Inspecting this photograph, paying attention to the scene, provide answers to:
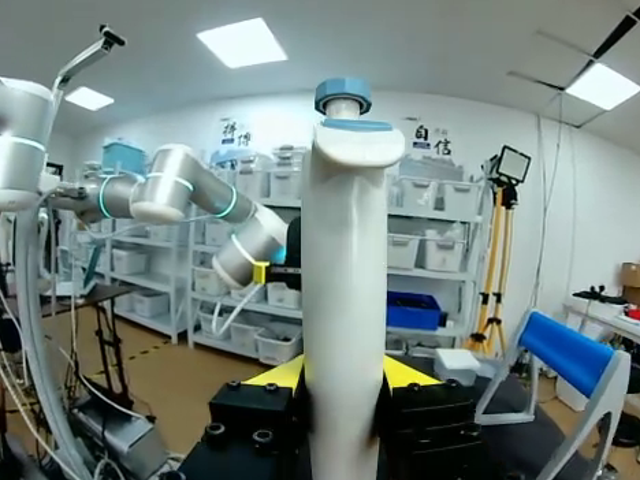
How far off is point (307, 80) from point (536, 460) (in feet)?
9.966

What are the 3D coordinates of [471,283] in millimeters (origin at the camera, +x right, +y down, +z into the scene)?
(1294, 368, 2219)

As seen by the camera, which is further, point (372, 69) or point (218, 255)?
point (372, 69)

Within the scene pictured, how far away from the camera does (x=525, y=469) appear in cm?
28.0

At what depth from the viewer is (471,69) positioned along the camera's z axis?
1.841m

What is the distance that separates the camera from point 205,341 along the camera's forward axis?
237.3cm

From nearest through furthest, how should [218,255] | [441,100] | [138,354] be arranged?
1. [218,255]
2. [138,354]
3. [441,100]

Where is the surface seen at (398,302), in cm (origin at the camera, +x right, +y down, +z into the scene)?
(63.5, 50.9, 224.4)

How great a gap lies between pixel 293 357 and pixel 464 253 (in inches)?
63.91

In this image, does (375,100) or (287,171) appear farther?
(375,100)

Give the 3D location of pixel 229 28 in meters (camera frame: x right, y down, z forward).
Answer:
(-0.716, -1.586, 1.655)

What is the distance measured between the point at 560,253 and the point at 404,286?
65.52 inches

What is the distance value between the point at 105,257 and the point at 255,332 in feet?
7.367

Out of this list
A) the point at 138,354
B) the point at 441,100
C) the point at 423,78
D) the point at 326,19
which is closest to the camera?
the point at 326,19

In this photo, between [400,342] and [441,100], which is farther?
[441,100]

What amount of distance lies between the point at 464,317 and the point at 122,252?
3.483 m

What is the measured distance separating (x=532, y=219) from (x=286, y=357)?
8.241 ft

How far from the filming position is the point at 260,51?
6.567 ft

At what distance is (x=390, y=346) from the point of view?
2.255 m

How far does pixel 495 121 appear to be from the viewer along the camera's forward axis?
7.473 ft

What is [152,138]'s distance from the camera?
319.7 cm

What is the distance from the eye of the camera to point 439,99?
7.900ft

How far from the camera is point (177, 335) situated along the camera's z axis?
2435 mm
